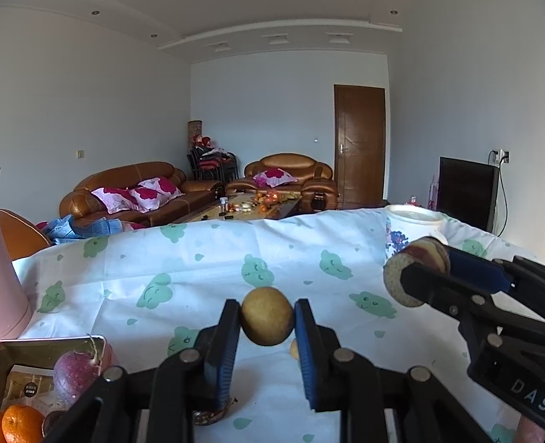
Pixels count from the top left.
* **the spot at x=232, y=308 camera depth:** 10.6 centimetres
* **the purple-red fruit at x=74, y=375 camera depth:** 11.4 centimetres
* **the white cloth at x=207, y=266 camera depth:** 35.8 centimetres
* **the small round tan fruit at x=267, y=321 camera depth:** 10.2 centimetres
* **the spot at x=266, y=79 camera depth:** 400.1 centimetres
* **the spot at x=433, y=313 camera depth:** 25.3 centimetres
